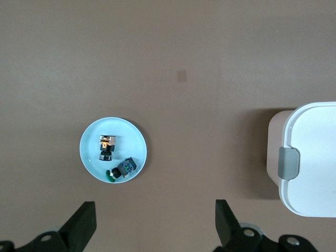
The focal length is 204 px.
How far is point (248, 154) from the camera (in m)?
0.557
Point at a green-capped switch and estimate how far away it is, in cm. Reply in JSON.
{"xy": [122, 169], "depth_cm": 54.5}
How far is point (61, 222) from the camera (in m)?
0.612
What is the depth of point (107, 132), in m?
0.564
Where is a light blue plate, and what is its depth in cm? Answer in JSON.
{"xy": [91, 141], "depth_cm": 56.8}
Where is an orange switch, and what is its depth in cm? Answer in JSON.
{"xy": [107, 147], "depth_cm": 52.9}
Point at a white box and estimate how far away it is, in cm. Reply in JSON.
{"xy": [315, 157], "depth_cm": 39.7}
